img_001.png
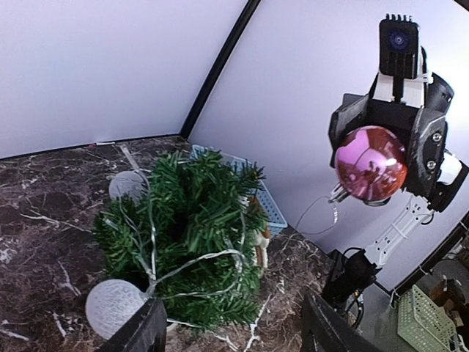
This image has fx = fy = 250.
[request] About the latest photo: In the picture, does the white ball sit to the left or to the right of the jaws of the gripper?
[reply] Left.
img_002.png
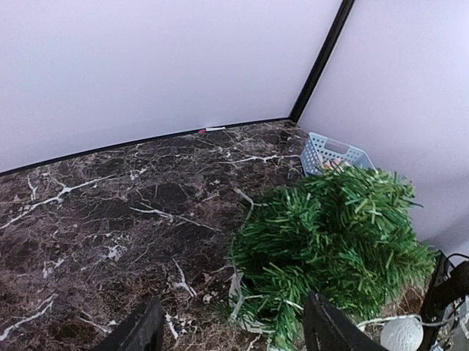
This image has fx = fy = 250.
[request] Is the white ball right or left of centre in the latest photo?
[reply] Right.
